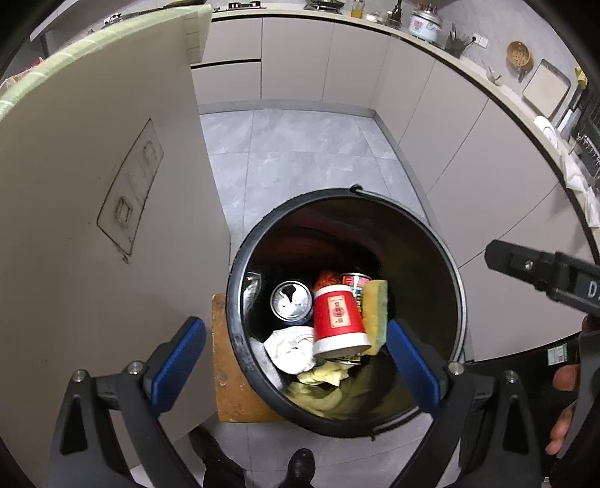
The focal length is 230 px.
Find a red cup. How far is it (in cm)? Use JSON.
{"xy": [340, 334], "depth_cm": 23.7}
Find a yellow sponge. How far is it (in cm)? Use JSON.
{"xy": [374, 290], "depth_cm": 28.2}
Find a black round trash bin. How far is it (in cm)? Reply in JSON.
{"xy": [340, 229], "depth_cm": 28.0}
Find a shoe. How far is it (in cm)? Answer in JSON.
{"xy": [205, 444], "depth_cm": 54.7}
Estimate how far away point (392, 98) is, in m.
1.14
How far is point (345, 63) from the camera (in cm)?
108.3
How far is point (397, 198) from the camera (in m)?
1.14
